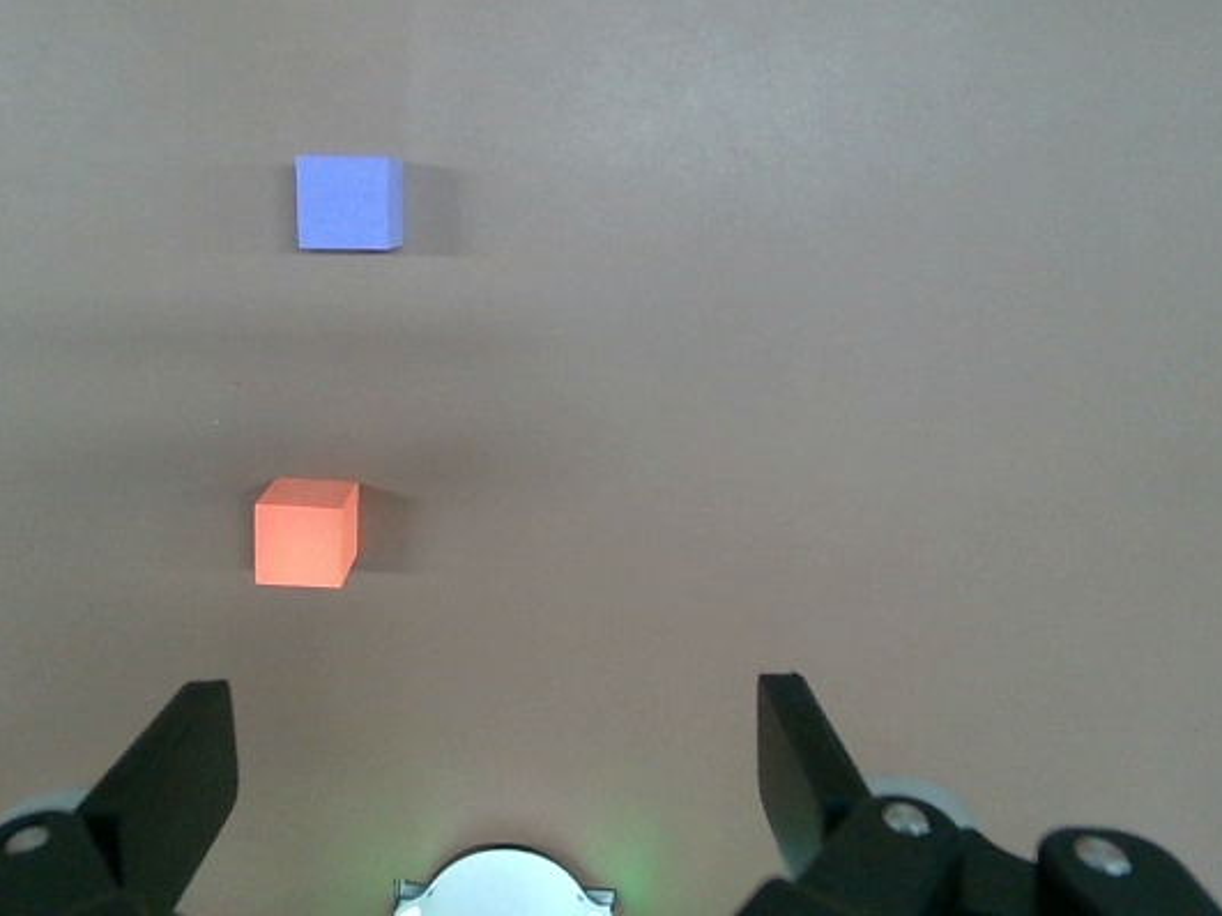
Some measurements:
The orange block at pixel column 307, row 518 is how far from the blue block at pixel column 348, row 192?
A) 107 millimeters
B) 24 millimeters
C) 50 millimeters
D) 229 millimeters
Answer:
D
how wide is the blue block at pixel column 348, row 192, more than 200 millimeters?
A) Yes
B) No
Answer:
B
